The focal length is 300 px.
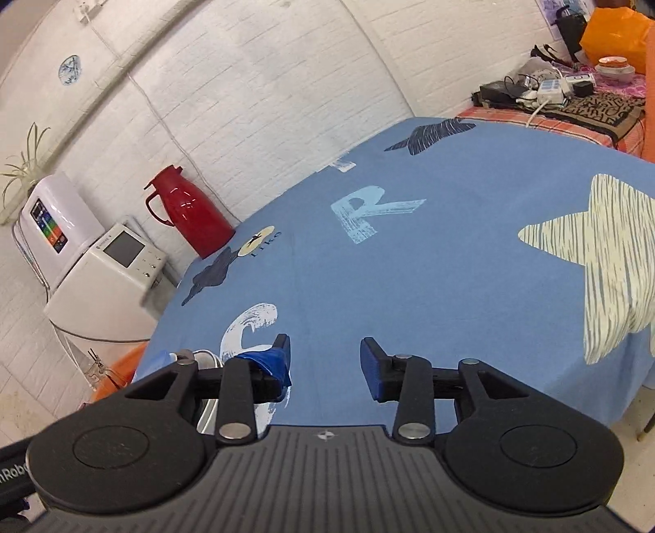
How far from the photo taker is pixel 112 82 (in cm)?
67.3

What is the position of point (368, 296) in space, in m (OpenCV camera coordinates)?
(0.043, 0.031, 0.320)

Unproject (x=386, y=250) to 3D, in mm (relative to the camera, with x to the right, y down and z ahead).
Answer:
(72, -21, 368)

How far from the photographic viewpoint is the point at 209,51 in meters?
0.71

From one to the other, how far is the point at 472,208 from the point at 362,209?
20.5 cm

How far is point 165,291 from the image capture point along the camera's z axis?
3.125ft

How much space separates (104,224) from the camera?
0.89 m

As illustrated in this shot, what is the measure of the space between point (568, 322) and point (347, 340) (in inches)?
7.77

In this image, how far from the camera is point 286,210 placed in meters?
0.77

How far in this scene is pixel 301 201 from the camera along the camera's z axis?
0.75m

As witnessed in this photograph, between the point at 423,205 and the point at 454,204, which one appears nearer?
the point at 454,204

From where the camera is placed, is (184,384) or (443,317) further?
(443,317)

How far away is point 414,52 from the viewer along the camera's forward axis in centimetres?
78.7

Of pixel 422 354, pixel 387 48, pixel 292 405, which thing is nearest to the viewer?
pixel 422 354

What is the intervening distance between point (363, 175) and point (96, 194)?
3.024 ft

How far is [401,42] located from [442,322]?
0.94 m

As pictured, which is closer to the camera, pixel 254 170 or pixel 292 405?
pixel 292 405

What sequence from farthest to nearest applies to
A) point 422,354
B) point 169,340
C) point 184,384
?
point 169,340
point 422,354
point 184,384

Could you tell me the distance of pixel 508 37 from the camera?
759mm

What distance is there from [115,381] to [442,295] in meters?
0.97

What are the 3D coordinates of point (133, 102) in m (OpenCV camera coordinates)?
(-0.625, -0.531, 0.733)

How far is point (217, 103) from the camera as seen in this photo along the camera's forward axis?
2.608ft
